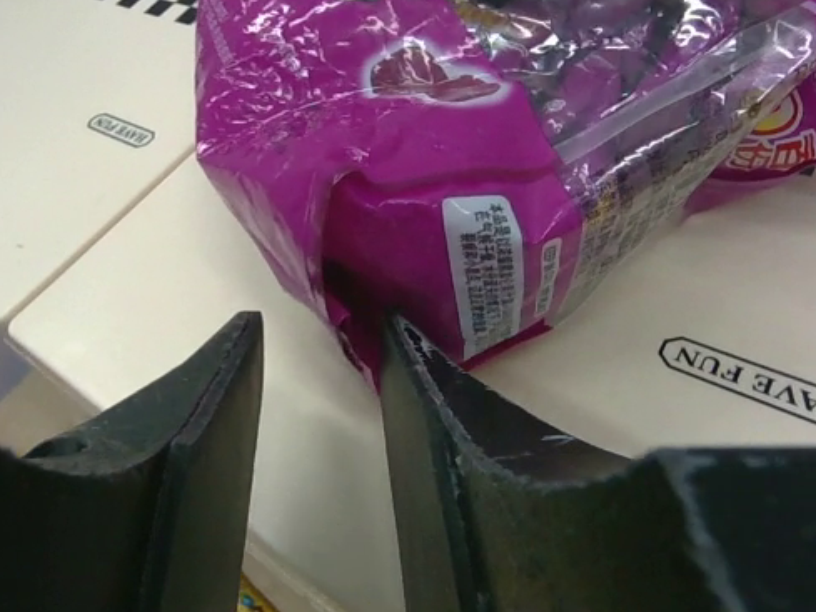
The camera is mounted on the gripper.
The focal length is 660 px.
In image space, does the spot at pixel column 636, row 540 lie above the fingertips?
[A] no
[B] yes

A

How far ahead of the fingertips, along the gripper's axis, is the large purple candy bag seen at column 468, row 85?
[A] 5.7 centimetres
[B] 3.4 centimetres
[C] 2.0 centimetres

C

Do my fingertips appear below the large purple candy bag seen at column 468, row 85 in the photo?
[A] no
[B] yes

B

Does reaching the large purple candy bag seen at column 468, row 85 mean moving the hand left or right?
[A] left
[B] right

B

